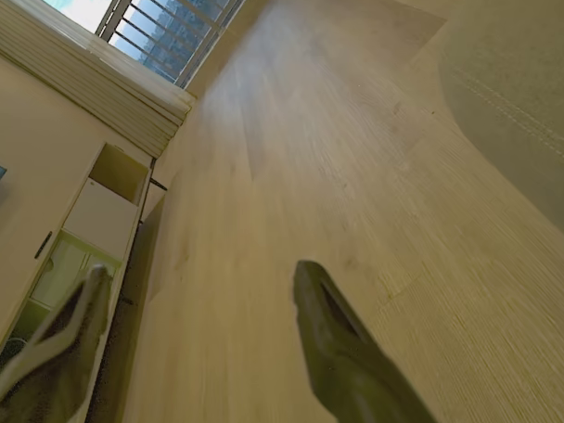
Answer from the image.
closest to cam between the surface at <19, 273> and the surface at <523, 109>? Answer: surface at <523, 109>
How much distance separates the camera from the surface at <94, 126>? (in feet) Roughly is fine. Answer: 11
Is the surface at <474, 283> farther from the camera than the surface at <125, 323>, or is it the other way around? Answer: surface at <125, 323>
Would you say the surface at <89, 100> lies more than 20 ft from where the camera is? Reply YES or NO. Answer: NO
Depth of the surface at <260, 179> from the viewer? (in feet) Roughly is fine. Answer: 5
